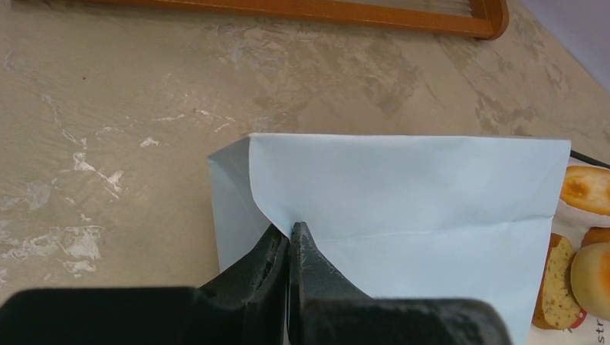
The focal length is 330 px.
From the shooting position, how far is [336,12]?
32.2 centimetres

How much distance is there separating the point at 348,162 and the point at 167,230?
0.171m

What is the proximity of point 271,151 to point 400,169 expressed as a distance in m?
0.070

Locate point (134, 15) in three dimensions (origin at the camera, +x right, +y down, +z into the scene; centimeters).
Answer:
(-14.4, -13.2, 27.8)

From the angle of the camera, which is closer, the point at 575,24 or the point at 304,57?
the point at 304,57

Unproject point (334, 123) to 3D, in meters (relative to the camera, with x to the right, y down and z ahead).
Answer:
(0.029, -0.049, 0.328)

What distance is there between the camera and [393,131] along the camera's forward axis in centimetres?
35.1

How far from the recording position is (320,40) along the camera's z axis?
339 millimetres

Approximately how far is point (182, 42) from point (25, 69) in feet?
0.380

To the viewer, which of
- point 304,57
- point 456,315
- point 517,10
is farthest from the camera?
point 517,10

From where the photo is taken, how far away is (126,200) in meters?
0.252

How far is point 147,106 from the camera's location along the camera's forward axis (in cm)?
26.9

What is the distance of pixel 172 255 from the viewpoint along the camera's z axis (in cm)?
25.7

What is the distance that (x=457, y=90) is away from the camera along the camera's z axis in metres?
0.395

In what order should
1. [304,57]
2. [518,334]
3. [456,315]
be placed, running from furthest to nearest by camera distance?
[304,57], [518,334], [456,315]

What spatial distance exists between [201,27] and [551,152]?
288 mm

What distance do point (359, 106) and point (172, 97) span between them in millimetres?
179

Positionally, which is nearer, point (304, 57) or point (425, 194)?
point (425, 194)

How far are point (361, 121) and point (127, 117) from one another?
214 mm

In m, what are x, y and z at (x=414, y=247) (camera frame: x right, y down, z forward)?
(0.063, 0.043, 0.188)

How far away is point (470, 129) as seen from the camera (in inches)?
15.40

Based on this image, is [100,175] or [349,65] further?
[349,65]

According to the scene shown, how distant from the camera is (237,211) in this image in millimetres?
173
